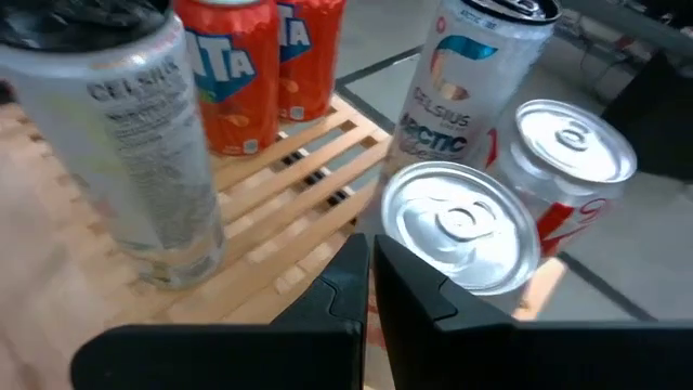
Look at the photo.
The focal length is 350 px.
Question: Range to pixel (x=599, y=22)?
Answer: 212.5 centimeters.

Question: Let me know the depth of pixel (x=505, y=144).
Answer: 16.1 centimeters.

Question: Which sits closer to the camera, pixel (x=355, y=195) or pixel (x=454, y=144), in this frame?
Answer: Pixel (x=454, y=144).

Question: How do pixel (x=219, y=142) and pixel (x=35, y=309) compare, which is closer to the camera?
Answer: Pixel (x=219, y=142).

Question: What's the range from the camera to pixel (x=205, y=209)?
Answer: 17.8 centimeters.

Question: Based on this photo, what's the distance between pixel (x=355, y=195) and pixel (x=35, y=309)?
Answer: 34.2 centimeters.

